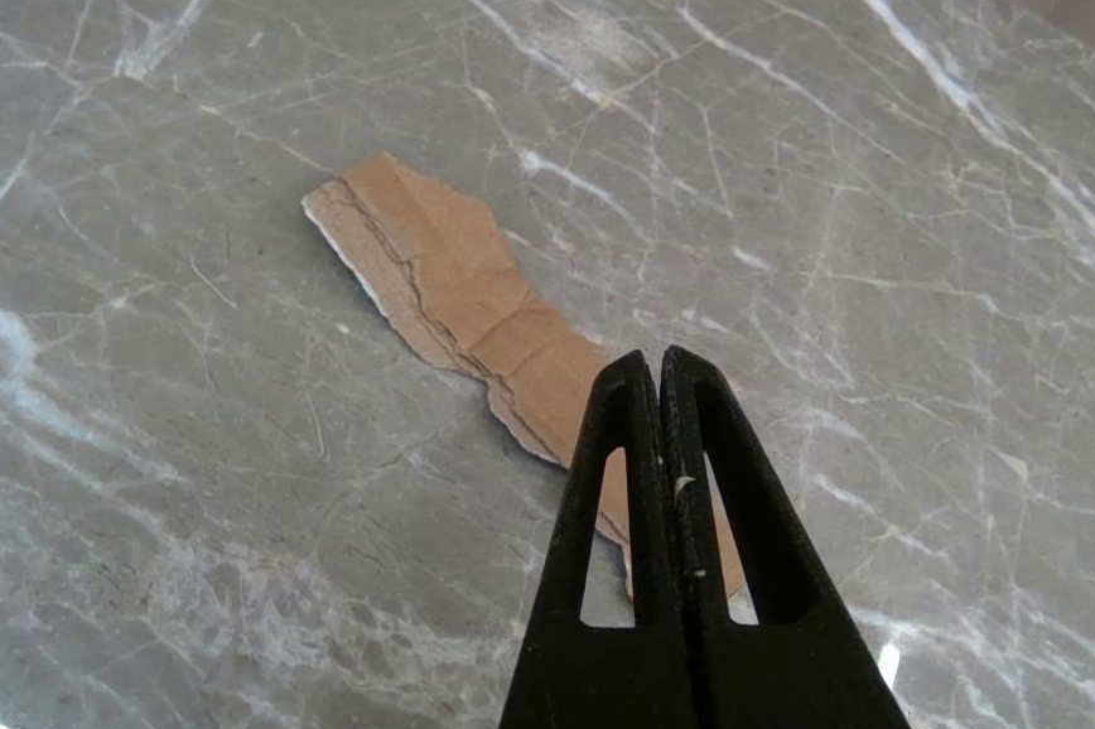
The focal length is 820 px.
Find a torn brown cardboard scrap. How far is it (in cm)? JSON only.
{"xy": [414, 235], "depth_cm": 18.2}
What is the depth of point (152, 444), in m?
0.153
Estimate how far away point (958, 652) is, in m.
0.188
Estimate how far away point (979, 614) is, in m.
0.194
